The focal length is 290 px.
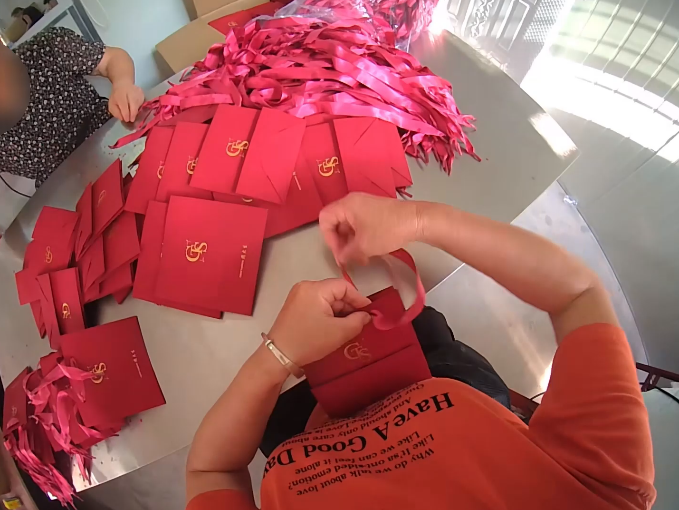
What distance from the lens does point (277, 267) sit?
384mm

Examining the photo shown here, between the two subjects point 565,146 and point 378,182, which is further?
point 565,146

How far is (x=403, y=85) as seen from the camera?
41.1cm

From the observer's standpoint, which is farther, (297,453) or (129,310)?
(129,310)

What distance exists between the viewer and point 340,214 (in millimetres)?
312

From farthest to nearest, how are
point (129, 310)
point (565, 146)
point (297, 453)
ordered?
1. point (565, 146)
2. point (129, 310)
3. point (297, 453)

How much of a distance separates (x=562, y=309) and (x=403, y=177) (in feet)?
0.924

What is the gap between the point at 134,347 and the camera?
330 mm

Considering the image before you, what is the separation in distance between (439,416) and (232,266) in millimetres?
291

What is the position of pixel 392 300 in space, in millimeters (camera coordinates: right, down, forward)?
(59, 50, 320)

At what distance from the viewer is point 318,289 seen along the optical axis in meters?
0.271

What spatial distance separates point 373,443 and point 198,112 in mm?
528

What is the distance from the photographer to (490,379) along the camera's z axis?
38.8 cm

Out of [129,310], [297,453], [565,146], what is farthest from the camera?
[565,146]

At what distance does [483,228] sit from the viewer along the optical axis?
10.06 inches

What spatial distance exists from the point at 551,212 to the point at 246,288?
1661 mm

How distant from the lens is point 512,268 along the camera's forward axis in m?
0.247

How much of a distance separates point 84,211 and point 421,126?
583 mm

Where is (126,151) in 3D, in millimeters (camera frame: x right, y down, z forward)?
(-423, -213, 444)

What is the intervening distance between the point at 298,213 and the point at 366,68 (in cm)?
26.0

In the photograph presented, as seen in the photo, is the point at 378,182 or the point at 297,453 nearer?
the point at 297,453

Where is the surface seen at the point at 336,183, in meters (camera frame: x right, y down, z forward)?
(-0.004, -0.099, 0.401)

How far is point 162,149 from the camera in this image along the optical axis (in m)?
0.361
